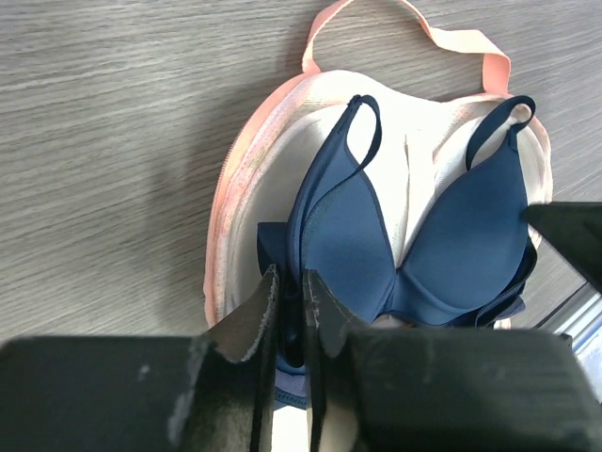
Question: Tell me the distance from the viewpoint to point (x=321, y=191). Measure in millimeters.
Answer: 166 millimeters.

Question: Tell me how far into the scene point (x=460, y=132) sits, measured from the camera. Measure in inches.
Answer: 10.2 inches.

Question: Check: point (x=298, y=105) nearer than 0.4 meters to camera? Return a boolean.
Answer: True

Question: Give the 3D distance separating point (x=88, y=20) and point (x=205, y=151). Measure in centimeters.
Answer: 7.0 centimeters.

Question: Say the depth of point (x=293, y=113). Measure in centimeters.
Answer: 17.8 centimeters.

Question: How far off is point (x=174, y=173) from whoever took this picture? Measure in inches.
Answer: 7.0 inches.

